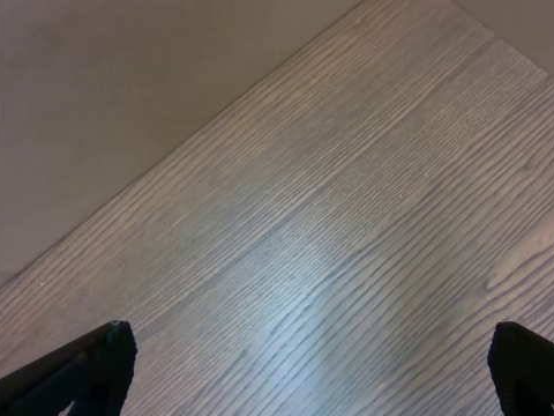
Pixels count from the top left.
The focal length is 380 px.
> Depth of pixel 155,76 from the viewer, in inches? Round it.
15 inches, roughly.
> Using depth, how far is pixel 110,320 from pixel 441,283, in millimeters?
Straight line: 384 millimeters.
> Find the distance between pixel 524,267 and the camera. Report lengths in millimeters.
It's about 390 millimeters away.
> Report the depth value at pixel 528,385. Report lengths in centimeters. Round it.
Close to 8 centimeters.
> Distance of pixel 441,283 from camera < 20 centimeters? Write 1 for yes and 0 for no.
0
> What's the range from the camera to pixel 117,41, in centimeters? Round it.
Somewhere near 34 centimeters.
